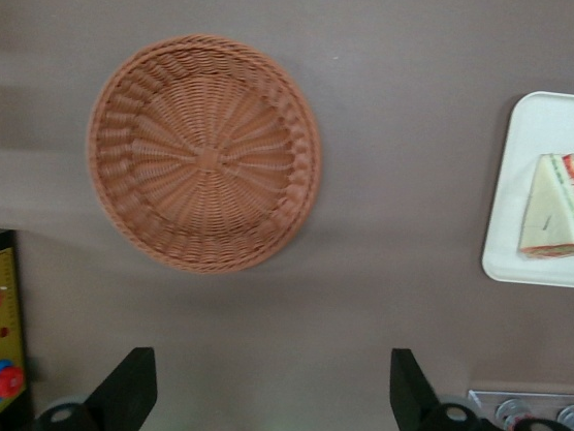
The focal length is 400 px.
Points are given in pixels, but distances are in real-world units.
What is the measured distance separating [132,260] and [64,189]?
136mm

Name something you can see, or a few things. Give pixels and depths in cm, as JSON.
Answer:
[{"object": "tray", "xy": [562, 211], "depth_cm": 48.6}]

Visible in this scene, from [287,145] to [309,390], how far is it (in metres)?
0.382

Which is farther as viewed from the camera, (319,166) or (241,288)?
(241,288)

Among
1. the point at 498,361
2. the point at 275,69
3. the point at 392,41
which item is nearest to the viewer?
the point at 275,69

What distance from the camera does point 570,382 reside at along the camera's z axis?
601mm

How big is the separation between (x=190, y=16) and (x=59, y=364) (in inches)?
21.77

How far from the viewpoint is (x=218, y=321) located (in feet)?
1.997

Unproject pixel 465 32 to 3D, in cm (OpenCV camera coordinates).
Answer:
(23.1, -23.6, 51.1)

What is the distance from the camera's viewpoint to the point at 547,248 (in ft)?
1.667

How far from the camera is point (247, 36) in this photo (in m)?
0.526

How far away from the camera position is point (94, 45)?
1.766 ft

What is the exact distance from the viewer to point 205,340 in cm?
61.6

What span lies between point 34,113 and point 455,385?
2.406 feet

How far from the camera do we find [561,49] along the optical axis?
50.8 centimetres

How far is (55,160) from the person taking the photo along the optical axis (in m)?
0.572

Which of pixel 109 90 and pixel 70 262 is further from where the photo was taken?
pixel 70 262

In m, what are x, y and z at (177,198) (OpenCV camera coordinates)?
(-0.151, -0.022, 0.562)
